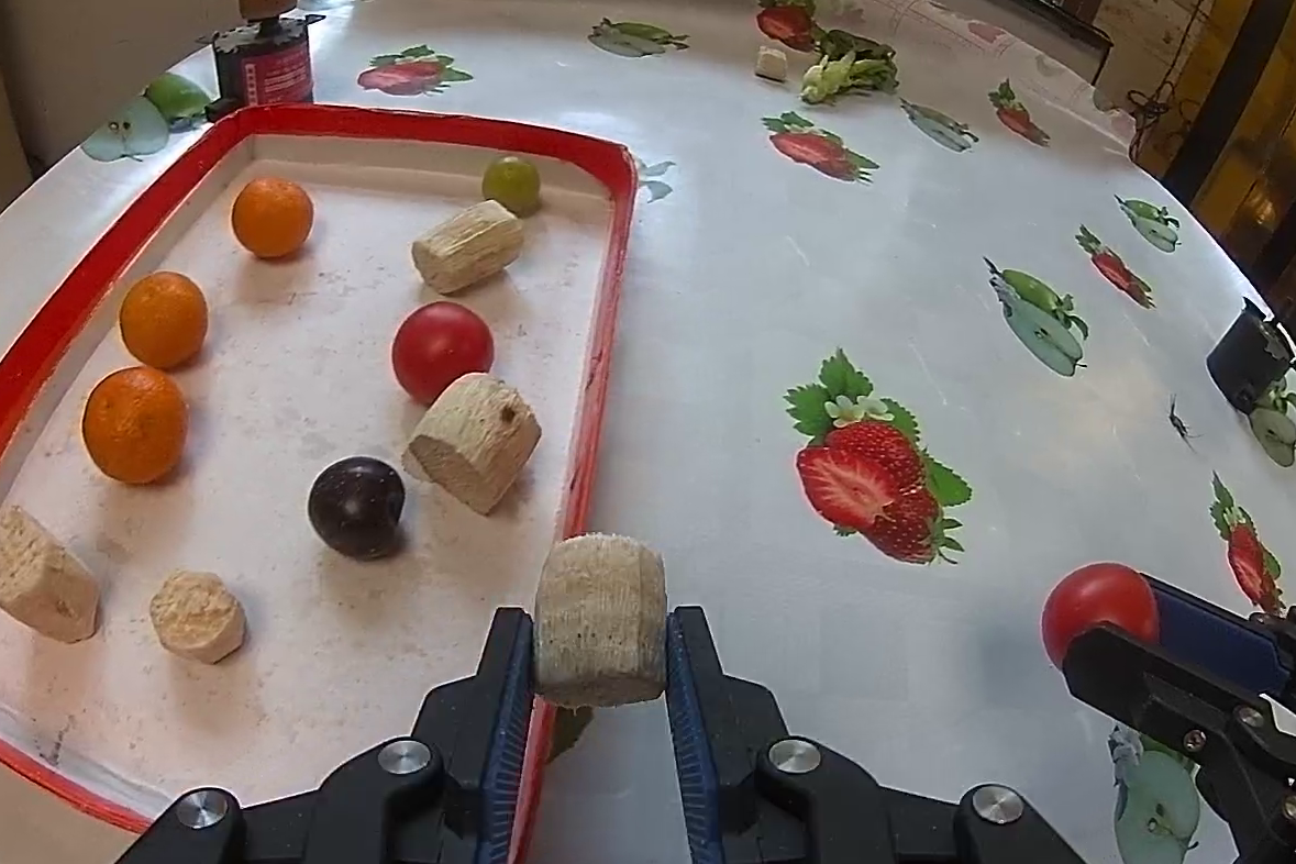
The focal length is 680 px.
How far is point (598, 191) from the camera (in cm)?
30.4
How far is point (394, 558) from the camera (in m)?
0.184
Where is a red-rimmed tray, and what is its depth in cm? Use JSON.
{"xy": [53, 711], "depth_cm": 13.5}
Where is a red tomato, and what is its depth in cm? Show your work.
Position in the image: (443, 339)
Edge pixels: (395, 373), (483, 321)
Span in pixels = √((483 − 395)² + (373 − 321)²) = 102 px
Real span ≈ 3.2 cm
Depth = focal length × real span / span in pixels = 680 × 3.2 / 102 = 21.3 cm
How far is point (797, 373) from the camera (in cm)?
25.6
